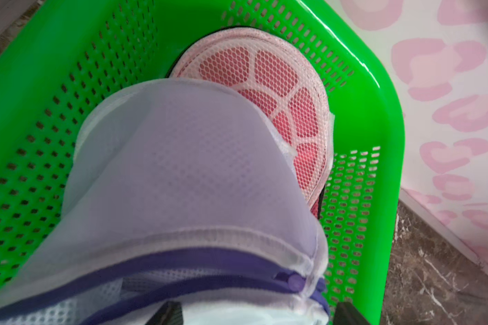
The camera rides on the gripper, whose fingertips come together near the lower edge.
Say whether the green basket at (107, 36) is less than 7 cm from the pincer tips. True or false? False.
